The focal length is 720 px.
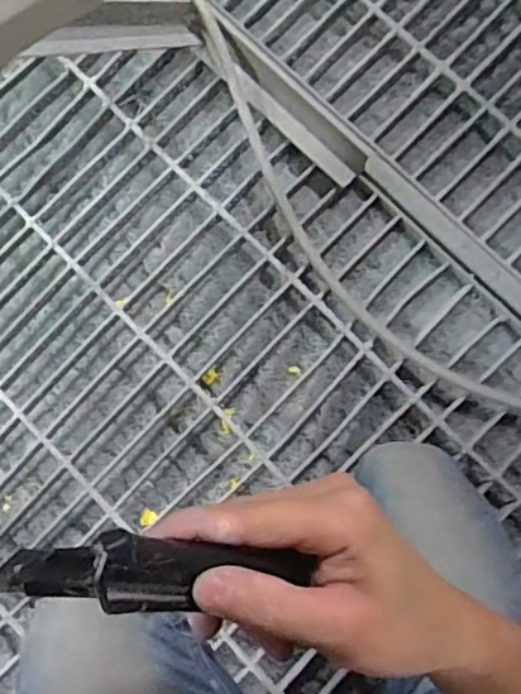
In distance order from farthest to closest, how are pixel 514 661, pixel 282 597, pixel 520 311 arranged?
pixel 520 311
pixel 514 661
pixel 282 597

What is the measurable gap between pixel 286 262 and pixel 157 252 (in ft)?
0.599

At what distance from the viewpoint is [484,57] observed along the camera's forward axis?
973 mm

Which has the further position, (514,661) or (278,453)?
(278,453)

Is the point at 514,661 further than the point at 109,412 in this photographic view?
No

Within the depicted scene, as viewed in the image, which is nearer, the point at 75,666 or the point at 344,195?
the point at 75,666

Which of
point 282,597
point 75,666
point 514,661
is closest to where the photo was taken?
point 282,597

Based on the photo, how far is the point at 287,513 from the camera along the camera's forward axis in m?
0.285

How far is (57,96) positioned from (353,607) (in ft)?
2.967

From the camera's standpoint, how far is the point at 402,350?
35.65 inches

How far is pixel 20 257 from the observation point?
3.414 ft

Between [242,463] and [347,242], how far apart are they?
1.070 feet

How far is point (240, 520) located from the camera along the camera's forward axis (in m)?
0.284

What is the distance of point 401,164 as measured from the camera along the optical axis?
3.167 feet

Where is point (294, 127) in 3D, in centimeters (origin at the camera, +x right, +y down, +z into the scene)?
(4.3, -28.7, 95.7)

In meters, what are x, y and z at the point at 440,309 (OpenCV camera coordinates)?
(0.231, -0.048, 0.929)

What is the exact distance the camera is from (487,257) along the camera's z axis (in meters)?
0.941

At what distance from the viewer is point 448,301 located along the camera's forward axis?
92.7 centimetres

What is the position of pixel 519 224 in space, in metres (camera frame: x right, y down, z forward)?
(0.339, -0.160, 0.959)

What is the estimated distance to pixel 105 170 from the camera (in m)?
0.989

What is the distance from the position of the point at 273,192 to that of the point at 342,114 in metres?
0.142

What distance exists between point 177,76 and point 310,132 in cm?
20.0

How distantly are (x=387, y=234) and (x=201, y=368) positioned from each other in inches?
12.00
